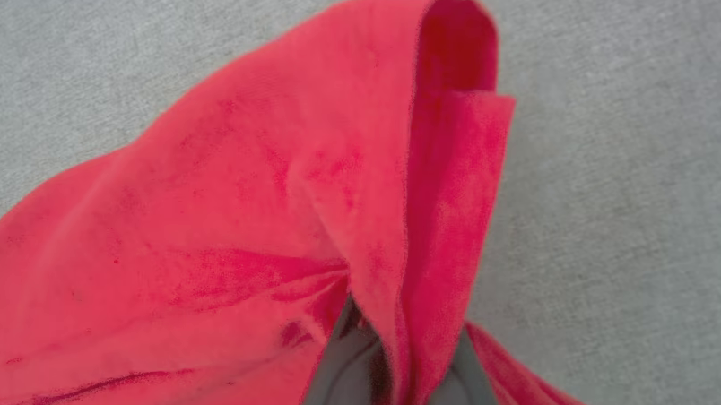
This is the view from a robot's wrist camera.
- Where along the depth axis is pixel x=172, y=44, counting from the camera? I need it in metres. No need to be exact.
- around 0.21 metres
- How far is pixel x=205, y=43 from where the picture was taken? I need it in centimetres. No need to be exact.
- around 21 centimetres
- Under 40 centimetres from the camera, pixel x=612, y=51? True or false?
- true
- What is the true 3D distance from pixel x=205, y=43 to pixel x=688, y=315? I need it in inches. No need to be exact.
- around 9 inches
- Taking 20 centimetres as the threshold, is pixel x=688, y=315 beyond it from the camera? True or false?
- false
